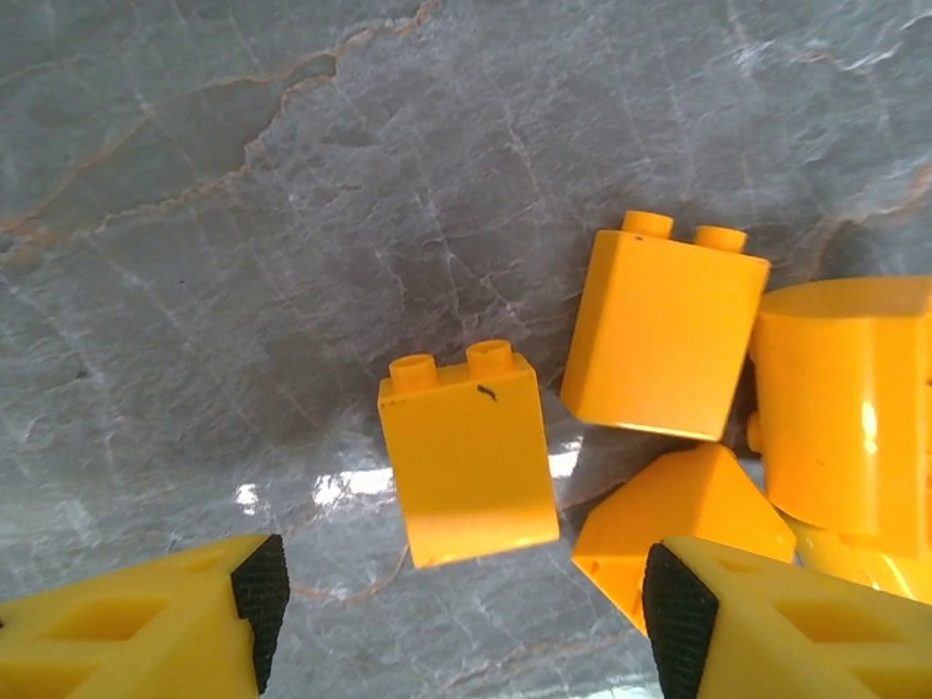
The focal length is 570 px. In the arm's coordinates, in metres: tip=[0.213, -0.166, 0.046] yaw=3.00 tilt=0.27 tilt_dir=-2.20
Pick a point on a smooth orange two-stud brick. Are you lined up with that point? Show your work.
Smooth orange two-stud brick: pixel (469, 465)
Where the gripper would land: (452, 498)
Offset right in the picture ≈ 0.004 m
Offset up in the picture ≈ 0.007 m
Picture right, in the arm's axes = (cos(yaw), sin(yaw)) = (cos(3.00), sin(3.00)) = (-0.990, 0.141)
Picture up, in the arm's axes = (-sin(yaw), cos(yaw)) = (-0.141, -0.990)
Move = offset right × picture right + offset up × picture up = 0.004 × (-0.990, 0.141) + 0.007 × (-0.141, -0.990) = (-0.005, -0.006) m
Target = tip + move = (0.213, -0.166) + (-0.005, -0.006) = (0.208, -0.172) m
Distance to move = √((-0.005)² + (-0.006)²) = 0.008 m
Lined up (within 0.02 m)? 0.008 < 0.02, so yes
